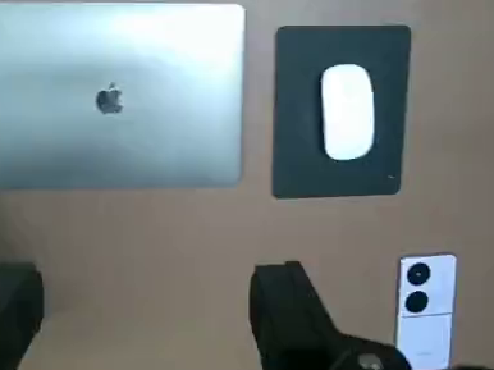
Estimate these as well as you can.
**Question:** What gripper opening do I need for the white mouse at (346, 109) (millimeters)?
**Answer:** ~59 millimeters

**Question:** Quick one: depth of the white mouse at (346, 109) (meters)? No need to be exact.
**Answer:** ~0.57 meters

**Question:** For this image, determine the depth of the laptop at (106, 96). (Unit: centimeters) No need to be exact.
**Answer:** ~57 centimeters

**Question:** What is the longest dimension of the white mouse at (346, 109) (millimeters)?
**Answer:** ~111 millimeters

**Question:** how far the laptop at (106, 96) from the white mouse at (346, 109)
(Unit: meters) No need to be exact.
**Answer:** ~0.27 meters

